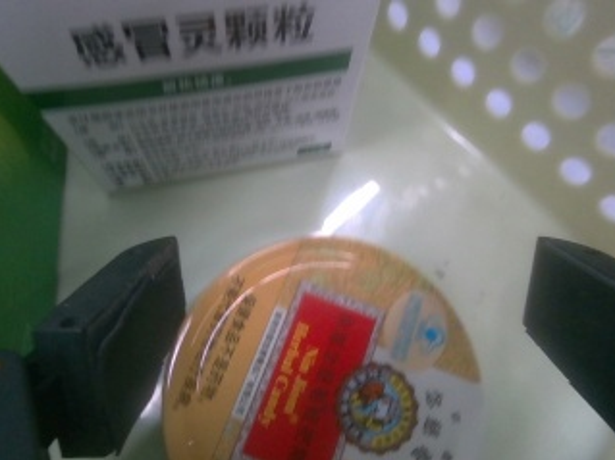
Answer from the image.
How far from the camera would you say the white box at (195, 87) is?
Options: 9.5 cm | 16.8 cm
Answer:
9.5 cm
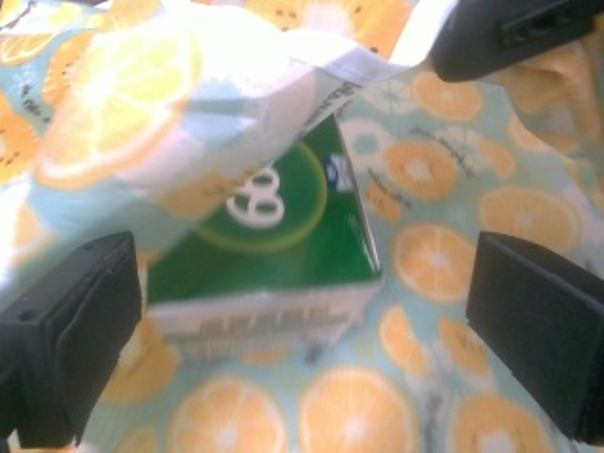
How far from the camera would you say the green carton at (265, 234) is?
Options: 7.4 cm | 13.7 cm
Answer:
13.7 cm
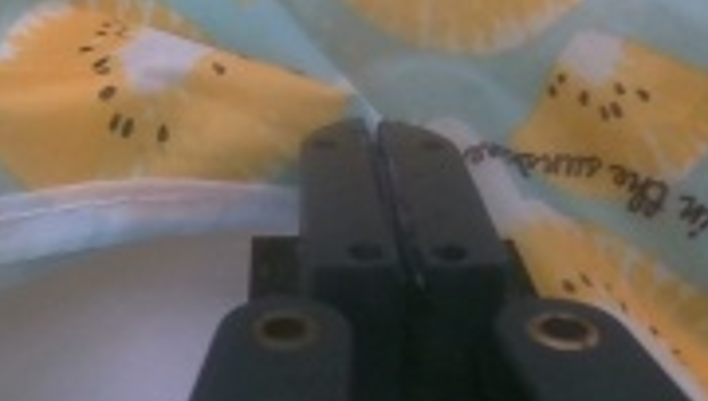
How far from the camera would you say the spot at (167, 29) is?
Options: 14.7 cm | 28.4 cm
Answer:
14.7 cm
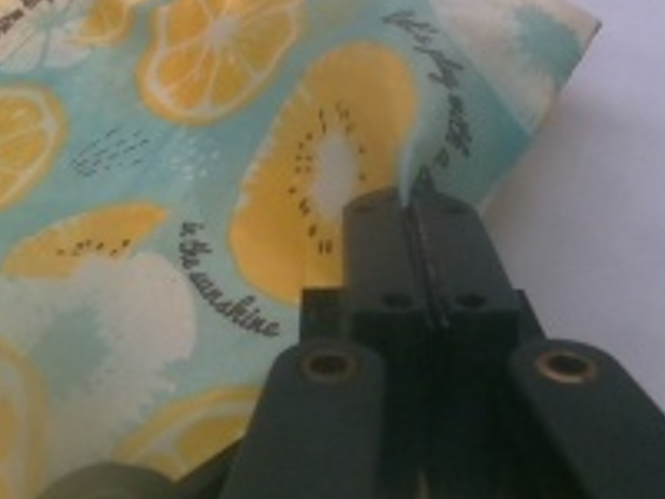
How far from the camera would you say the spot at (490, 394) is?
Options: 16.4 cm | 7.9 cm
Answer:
7.9 cm
